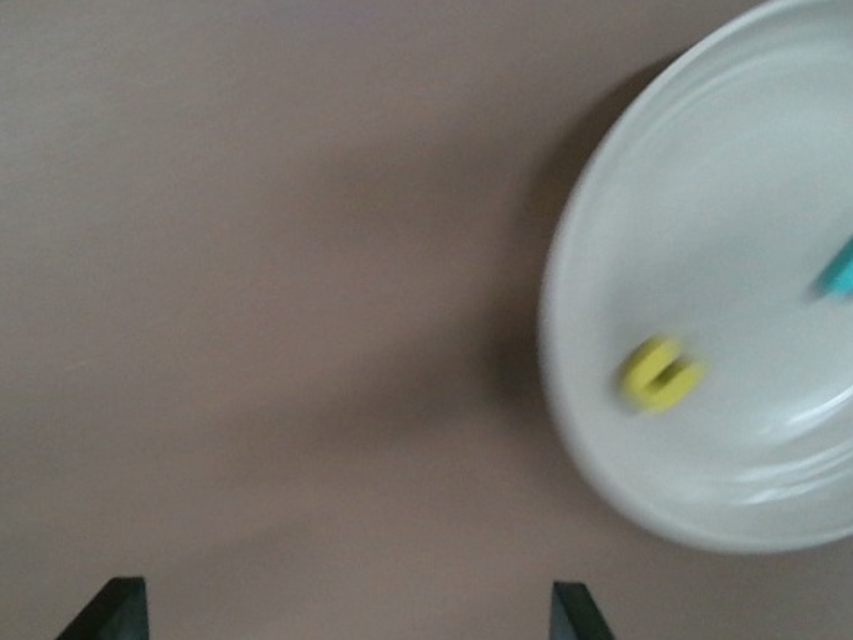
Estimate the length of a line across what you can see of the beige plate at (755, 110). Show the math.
Real size ~ 19.4 cm
Opposite edges: (754, 9), (754, 553)
Size in the image = 553 - 9 = 544 px
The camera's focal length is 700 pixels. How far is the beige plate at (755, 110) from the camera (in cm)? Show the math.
Distance from the camera = focal length * real size / size in the image = 700 * 19.4 / 544 = 25.0 cm
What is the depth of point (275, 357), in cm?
25.1
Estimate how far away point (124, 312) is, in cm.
24.1
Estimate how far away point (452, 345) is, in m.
0.255
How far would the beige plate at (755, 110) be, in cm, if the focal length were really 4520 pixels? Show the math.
Distance from the camera = focal length * real size / size in the image = 4520 * 19.4 / 544 = 161.2 cm
